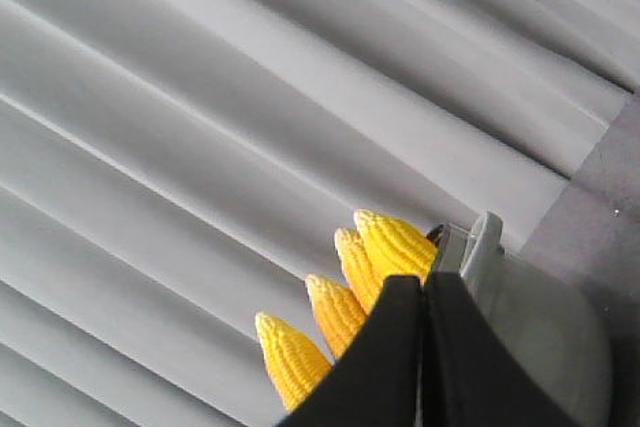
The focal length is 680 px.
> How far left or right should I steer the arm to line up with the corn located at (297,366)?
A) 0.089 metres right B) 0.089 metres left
B)
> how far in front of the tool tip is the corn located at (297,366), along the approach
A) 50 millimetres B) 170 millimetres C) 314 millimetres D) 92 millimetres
C)
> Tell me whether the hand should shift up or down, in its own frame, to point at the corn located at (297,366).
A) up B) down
B)
